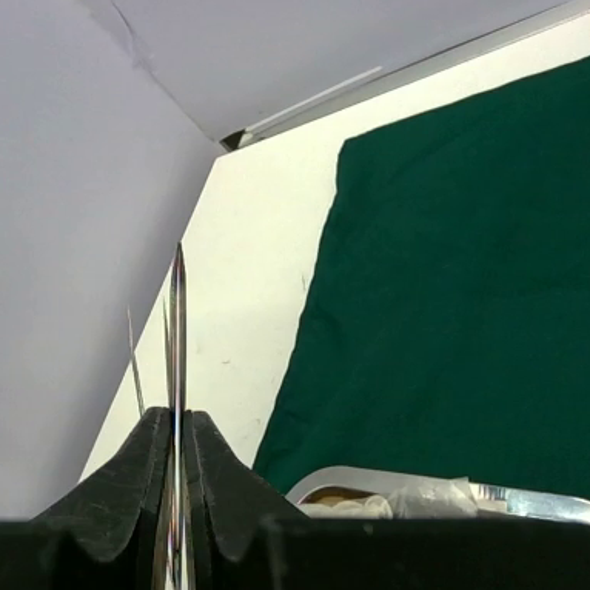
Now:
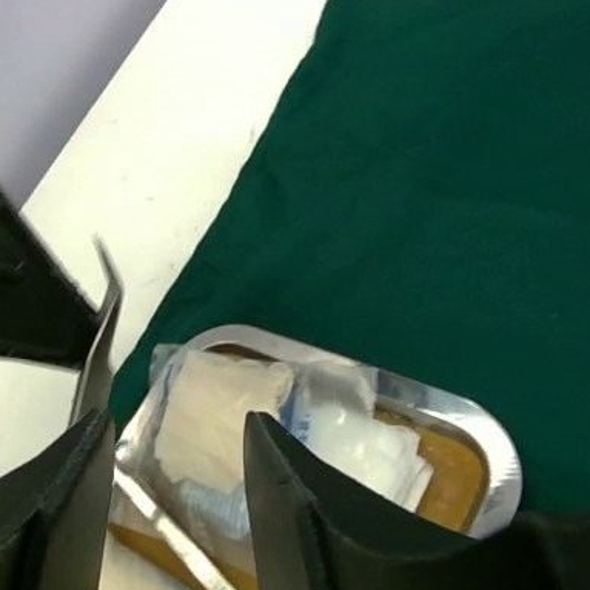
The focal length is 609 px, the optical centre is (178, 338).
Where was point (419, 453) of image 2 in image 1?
hidden
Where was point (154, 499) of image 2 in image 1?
out of view
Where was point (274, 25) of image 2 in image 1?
[301, 183]
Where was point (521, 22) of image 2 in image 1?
[519, 125]
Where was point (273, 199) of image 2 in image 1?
[336, 338]
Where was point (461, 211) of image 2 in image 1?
[516, 309]
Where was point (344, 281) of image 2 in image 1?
[421, 401]
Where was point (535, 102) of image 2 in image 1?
[555, 192]
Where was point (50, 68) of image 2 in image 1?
[117, 269]
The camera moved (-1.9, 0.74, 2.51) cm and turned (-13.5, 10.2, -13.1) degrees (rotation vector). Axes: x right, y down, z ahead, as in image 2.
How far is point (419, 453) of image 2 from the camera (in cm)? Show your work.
Same point in image 1: hidden, so can't triangulate
Estimated depth ≈ 26.6 cm
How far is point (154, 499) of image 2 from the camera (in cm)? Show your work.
Same point in image 1: out of view, so can't triangulate
Estimated depth ≈ 31.0 cm
